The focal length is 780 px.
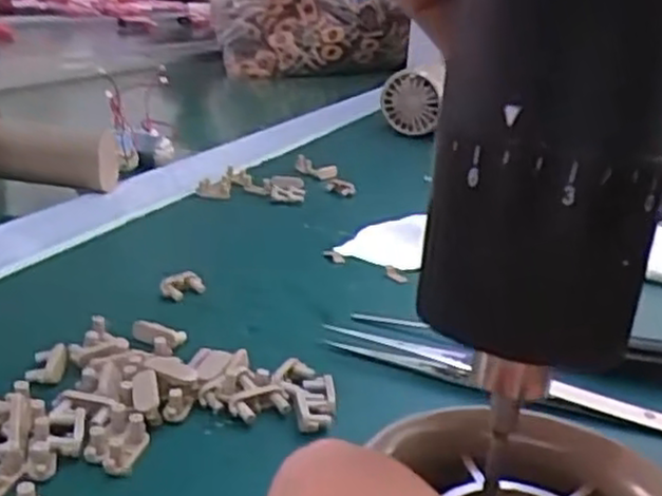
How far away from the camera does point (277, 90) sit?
0.949m

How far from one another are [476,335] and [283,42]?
0.877m

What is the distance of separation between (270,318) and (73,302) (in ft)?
0.261

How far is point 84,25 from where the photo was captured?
1277mm

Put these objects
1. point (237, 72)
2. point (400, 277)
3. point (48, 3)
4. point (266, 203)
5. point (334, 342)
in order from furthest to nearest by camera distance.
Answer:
point (48, 3)
point (237, 72)
point (266, 203)
point (400, 277)
point (334, 342)

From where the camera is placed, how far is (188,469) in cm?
22.0

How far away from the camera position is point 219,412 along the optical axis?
240 mm

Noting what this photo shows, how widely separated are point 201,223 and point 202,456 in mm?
193

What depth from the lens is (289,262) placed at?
1.189 feet

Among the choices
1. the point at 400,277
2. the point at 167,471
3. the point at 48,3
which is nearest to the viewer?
the point at 167,471

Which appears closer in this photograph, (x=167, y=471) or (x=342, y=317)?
(x=167, y=471)

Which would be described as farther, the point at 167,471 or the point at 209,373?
the point at 209,373

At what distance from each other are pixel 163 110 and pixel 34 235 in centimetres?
75.0

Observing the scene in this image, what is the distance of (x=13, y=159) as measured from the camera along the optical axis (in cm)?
42.1

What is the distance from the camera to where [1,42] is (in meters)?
1.077

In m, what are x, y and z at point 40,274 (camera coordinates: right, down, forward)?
(-0.118, 0.011, 0.324)

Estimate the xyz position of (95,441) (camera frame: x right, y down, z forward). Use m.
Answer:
(-0.063, 0.052, 0.213)

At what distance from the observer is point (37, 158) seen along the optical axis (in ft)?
1.387

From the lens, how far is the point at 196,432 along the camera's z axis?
0.233m

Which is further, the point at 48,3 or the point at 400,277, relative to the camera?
the point at 48,3

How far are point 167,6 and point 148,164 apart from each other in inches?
44.95

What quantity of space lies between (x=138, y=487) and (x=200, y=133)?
950 mm

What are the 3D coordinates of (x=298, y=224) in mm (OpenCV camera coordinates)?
(-17, -13, 414)
